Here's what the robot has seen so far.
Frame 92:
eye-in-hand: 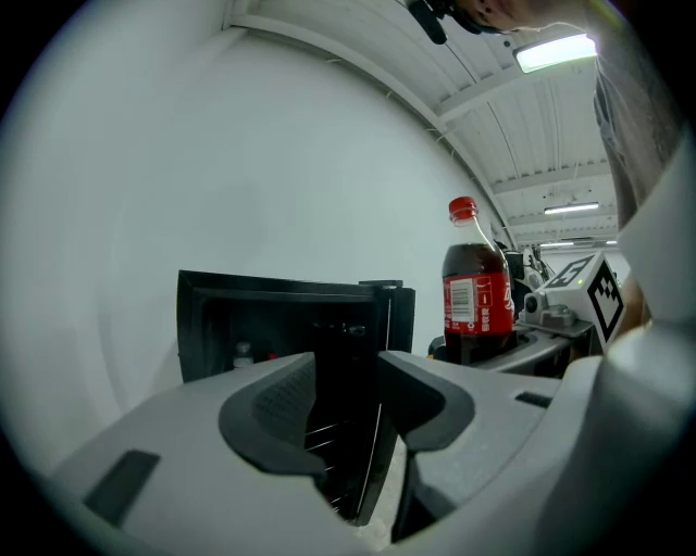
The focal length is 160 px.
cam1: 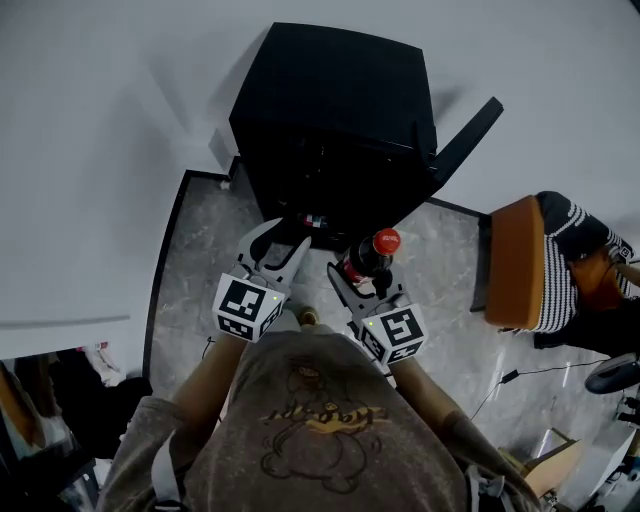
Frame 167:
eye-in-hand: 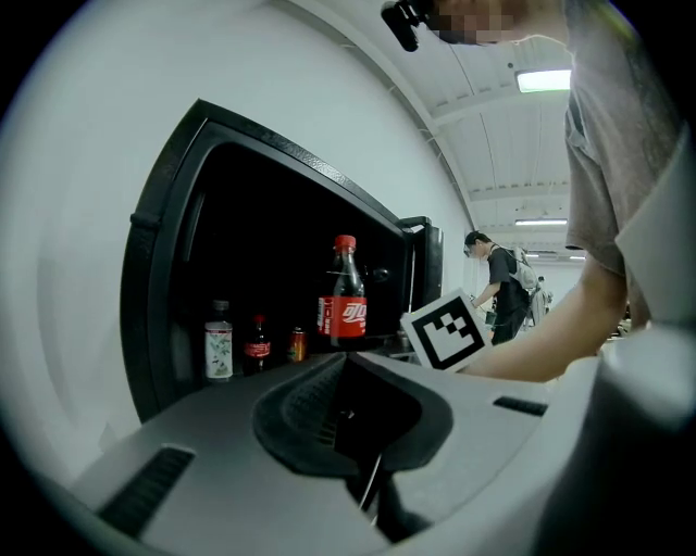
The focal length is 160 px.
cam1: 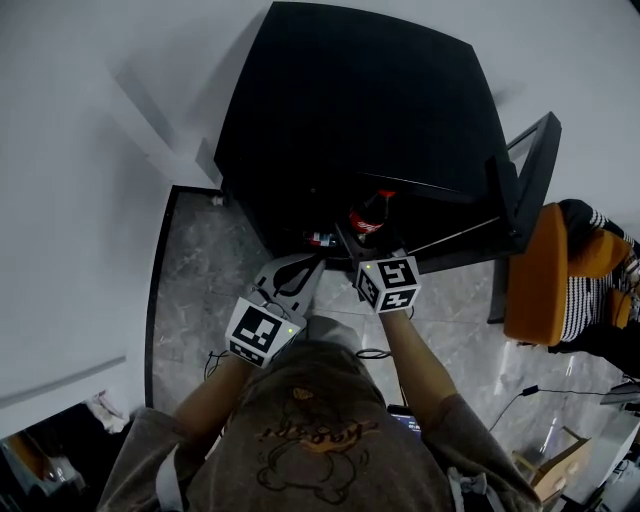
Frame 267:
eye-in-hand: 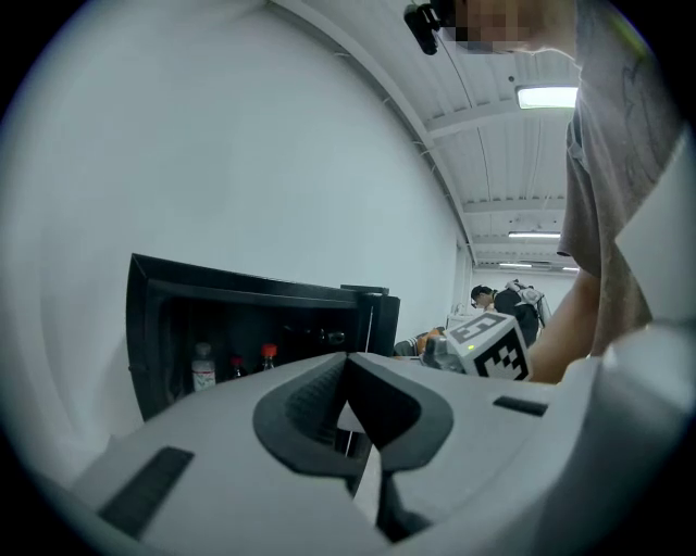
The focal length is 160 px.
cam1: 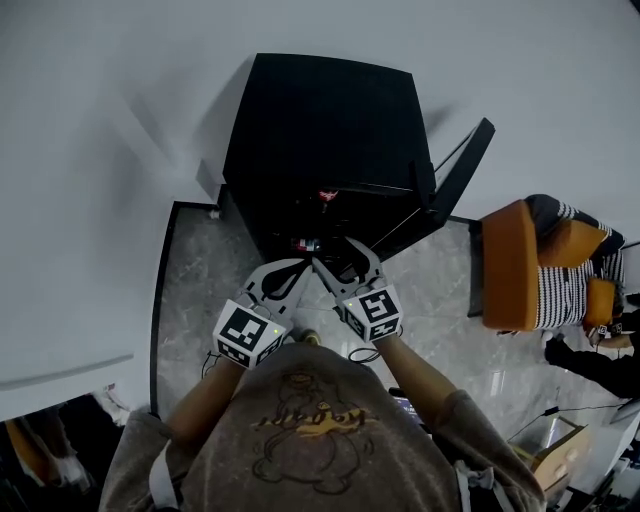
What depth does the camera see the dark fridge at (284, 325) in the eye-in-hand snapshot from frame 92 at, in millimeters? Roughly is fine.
487 millimeters.
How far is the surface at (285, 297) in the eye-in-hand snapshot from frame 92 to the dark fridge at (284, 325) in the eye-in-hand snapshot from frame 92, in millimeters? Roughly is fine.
302 millimeters.
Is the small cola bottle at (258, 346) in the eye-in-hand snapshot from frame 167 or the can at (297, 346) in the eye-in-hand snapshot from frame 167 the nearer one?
The small cola bottle.
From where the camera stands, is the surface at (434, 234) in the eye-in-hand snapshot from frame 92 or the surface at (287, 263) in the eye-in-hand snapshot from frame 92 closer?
The surface at (287, 263) in the eye-in-hand snapshot from frame 92.
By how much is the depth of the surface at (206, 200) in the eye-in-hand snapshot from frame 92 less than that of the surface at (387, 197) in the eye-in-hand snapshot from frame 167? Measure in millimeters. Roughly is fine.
493 millimeters.
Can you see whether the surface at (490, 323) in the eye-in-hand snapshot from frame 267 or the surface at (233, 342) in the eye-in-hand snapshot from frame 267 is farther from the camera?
The surface at (233, 342) in the eye-in-hand snapshot from frame 267.
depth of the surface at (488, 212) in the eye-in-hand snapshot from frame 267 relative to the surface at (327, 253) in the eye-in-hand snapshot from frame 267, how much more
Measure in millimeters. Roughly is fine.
1631 millimeters.
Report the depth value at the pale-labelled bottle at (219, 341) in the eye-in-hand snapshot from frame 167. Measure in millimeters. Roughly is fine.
269 millimeters.
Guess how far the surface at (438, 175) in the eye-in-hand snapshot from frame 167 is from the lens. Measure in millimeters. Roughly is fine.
1727 millimeters.
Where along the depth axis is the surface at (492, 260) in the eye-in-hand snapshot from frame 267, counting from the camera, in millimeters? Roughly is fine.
3476 millimeters.
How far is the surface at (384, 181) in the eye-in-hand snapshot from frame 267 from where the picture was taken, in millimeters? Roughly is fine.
1049 millimeters.
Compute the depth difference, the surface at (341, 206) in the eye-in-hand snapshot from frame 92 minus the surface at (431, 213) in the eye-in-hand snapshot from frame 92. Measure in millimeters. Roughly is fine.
-444 millimeters.
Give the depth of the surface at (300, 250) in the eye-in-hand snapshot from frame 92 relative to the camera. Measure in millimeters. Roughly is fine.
633 millimeters.
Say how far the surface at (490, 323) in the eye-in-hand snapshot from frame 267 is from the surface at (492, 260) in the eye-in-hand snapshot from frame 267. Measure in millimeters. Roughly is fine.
4976 millimeters.
